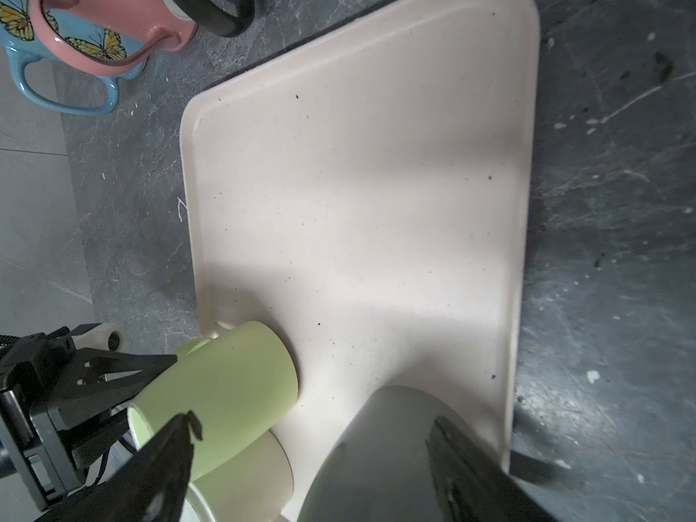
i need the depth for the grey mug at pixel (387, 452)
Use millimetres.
About 149 mm.
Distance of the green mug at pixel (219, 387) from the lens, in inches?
About 7.9 in.
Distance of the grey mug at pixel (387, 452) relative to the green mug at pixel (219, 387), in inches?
About 4.8 in.
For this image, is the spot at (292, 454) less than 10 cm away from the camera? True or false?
False.
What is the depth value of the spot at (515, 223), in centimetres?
About 15.0 cm.
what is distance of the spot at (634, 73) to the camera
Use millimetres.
About 130 mm.
